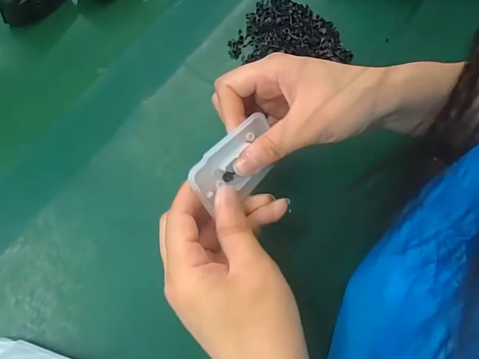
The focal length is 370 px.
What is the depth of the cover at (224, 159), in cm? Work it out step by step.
Edge pixels: (192, 188), (269, 124)
Real size ≈ 6.6 cm
Size in pixels = √((269 - 192)² + (188 - 124)²) = 100 px
Distance = focal length · real size / size in pixels = 370 · 6.6 / 100 = 24.4 cm
